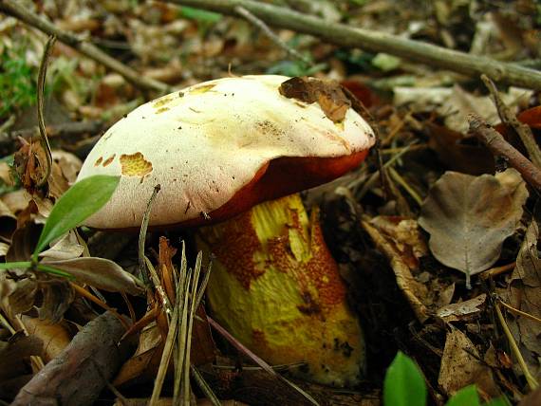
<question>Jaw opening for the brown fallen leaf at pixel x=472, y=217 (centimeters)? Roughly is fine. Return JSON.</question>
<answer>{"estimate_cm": 4}</answer>
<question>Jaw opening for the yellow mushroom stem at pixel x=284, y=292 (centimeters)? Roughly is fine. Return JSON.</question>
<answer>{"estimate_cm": 6}</answer>
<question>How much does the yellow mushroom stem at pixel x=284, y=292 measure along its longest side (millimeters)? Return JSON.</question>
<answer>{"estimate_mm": 89}</answer>
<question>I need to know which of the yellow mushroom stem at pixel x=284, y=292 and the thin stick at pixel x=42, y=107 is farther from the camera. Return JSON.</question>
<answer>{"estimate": "yellow mushroom stem"}</answer>
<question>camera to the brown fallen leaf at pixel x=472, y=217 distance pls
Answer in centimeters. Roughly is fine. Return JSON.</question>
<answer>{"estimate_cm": 32}</answer>
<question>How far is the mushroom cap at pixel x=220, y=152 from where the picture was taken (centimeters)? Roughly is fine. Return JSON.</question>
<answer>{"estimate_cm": 26}</answer>
